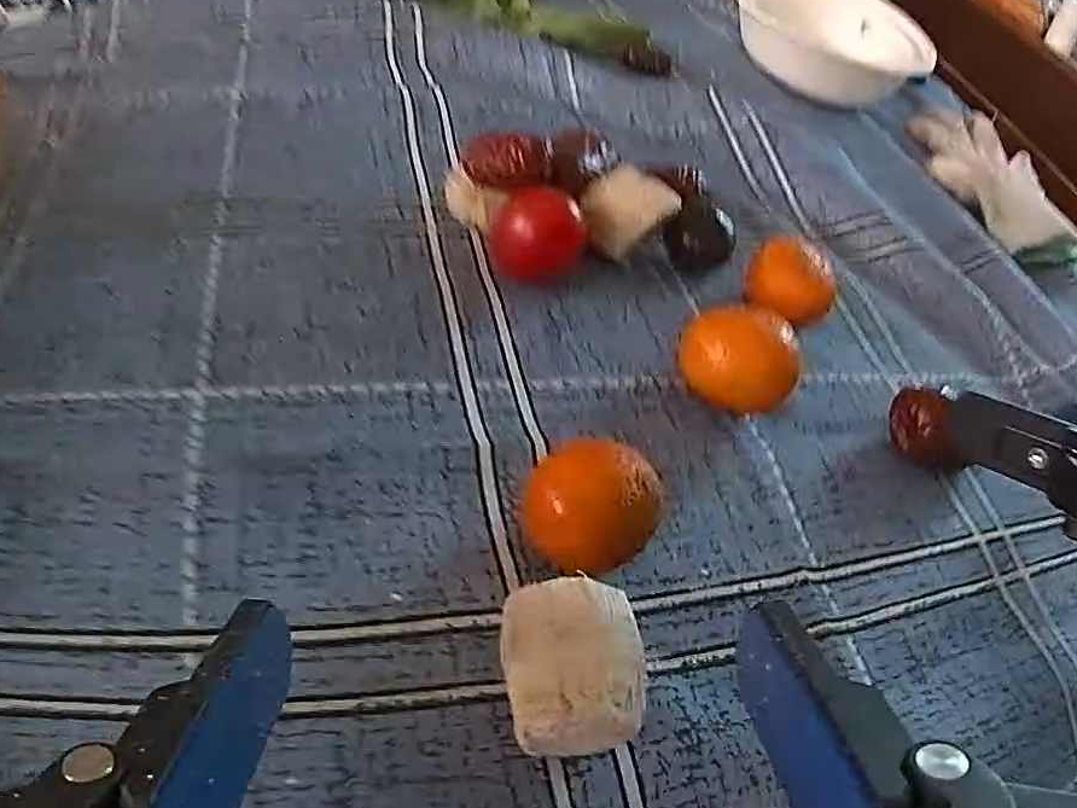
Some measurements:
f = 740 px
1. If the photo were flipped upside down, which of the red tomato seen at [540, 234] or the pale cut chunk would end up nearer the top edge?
the pale cut chunk
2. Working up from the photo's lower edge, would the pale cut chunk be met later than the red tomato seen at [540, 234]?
no
